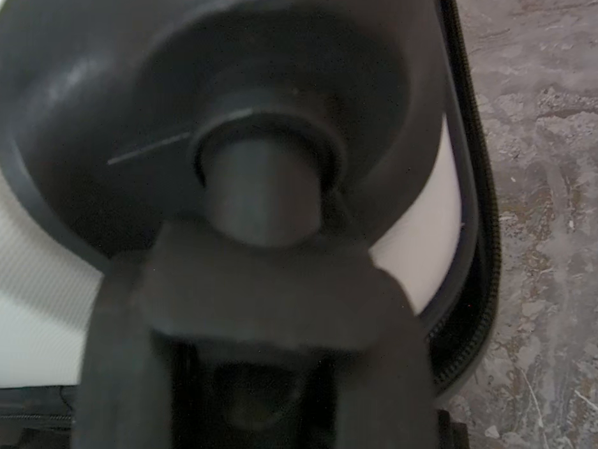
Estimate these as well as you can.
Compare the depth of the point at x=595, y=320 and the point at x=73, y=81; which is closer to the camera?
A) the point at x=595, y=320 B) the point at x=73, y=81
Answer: B)
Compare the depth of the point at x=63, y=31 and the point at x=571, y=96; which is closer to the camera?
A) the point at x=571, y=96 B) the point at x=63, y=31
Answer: B)
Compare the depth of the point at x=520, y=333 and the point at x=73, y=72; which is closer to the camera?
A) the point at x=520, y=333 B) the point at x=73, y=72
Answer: B)
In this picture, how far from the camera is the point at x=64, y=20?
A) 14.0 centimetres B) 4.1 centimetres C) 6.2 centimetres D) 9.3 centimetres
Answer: C)
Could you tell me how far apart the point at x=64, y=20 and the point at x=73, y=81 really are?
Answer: 0.8 centimetres
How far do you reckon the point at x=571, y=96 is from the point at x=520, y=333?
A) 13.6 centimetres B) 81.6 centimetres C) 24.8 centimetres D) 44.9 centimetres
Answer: A)
